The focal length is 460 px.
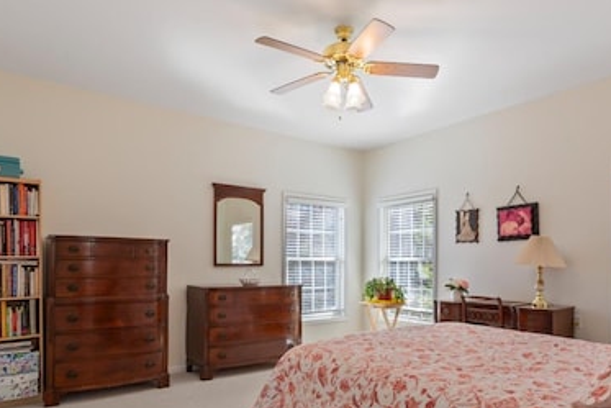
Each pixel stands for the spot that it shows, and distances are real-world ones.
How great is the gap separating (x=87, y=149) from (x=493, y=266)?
160 inches

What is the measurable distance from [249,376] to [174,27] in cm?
319

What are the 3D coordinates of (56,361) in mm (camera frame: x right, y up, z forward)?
(-1970, -1272, 3749)

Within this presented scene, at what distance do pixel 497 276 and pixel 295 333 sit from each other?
222 cm

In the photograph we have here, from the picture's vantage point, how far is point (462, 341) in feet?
8.55

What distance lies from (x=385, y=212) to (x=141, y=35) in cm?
360

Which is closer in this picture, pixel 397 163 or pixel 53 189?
pixel 53 189

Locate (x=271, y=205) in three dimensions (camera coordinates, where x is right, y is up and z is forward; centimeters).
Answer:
(-38, -5, 553)

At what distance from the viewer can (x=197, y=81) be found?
4.17m

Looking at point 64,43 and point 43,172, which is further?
point 43,172

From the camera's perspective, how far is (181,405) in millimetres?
3658

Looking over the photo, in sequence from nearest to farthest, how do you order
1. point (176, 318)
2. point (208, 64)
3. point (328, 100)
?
point (328, 100), point (208, 64), point (176, 318)

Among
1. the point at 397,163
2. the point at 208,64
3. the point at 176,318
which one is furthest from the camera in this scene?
the point at 397,163

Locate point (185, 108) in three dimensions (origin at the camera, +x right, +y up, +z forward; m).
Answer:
(-1.19, 0.93, 4.97)

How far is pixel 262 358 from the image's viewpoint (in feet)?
15.6

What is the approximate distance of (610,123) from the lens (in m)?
3.72

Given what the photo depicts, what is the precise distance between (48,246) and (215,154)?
1.91 m

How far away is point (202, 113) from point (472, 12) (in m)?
3.03

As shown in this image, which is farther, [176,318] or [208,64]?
[176,318]

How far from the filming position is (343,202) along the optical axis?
20.1ft

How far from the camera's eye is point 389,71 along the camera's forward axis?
10.1 feet

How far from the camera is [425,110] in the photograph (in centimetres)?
470

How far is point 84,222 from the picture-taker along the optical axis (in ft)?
14.5
